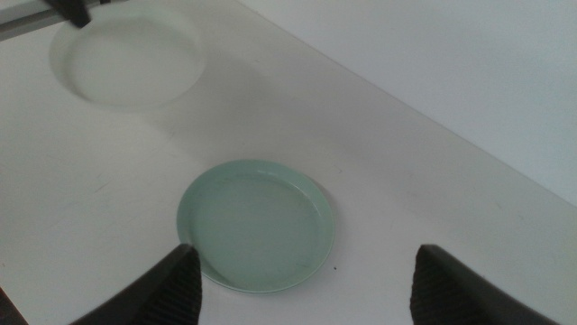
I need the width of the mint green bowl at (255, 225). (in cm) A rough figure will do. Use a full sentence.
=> The physical width of the mint green bowl at (255, 225) comes out to 19 cm.
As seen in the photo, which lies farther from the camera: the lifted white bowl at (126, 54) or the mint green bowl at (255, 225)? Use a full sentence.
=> Looking at the lifted white bowl at (126, 54) and the mint green bowl at (255, 225), the one further back is the lifted white bowl.
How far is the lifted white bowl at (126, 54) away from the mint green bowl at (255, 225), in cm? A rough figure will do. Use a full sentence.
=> distance from the lifted white bowl at (126, 54) to the mint green bowl at (255, 225) is roughly 33 cm
